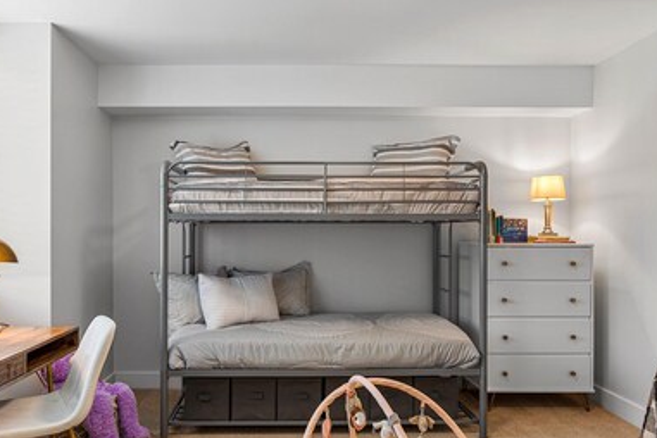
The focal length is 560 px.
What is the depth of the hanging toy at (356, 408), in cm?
189.1
